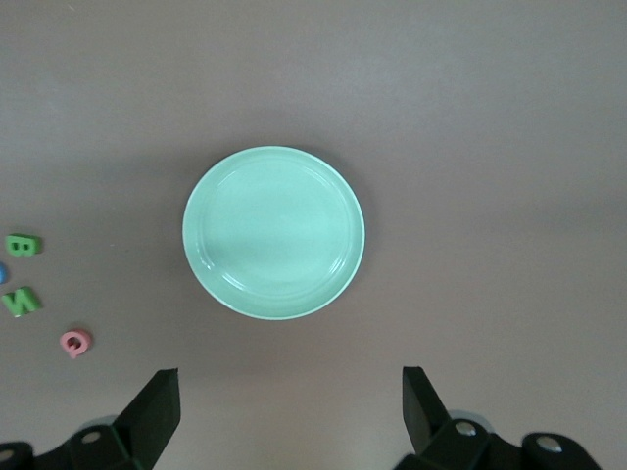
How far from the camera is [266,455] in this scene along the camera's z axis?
0.535 m

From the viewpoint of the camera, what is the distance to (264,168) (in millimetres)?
411

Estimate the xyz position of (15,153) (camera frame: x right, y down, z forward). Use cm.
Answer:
(-32.6, -9.1, 40.8)

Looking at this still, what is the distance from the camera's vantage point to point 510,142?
41.1 cm

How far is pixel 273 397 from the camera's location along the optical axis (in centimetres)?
50.5

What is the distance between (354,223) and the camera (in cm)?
42.1

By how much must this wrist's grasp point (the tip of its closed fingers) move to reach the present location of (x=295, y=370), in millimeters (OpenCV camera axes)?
(-16, 115, 330)

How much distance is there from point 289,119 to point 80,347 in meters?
0.382

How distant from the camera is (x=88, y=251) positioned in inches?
17.39

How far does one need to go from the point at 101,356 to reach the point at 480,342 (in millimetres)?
488

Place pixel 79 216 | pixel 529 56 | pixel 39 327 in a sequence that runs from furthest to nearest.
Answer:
pixel 39 327 > pixel 79 216 > pixel 529 56

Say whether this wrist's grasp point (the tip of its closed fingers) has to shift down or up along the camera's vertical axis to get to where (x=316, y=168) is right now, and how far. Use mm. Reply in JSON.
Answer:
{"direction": "up", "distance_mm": 132}

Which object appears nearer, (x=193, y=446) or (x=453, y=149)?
(x=453, y=149)

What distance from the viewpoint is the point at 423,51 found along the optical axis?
38.4 cm

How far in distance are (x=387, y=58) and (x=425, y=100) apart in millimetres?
59

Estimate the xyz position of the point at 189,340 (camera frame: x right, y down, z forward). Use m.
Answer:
(-0.160, 0.131, 0.478)

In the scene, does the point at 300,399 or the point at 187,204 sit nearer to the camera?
the point at 187,204

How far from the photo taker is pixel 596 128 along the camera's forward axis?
408 mm

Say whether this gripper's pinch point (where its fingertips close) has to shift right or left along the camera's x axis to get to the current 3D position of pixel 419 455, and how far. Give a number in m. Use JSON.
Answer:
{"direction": "right", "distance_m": 0.035}

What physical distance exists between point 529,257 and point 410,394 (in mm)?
388

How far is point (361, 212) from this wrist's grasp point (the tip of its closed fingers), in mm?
265

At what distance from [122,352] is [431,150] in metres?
0.451

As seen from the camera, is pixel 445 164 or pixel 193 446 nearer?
pixel 445 164

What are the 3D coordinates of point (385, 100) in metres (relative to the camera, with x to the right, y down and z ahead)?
(0.073, -0.143, 0.397)

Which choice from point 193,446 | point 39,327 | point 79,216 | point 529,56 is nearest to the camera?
point 529,56

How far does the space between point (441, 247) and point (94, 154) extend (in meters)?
0.404

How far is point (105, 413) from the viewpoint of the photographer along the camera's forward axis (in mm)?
511
